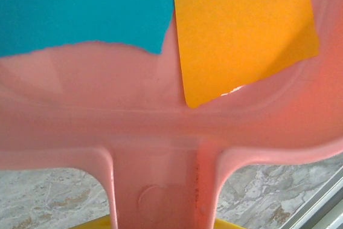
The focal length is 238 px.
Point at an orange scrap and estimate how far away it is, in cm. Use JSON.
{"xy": [240, 40], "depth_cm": 8.0}
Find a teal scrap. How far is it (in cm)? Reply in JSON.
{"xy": [65, 21], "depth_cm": 7.6}
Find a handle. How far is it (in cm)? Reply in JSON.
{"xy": [162, 208], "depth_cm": 6.1}
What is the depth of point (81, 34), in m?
0.078
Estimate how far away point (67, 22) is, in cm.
7.6
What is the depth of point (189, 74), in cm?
8.2
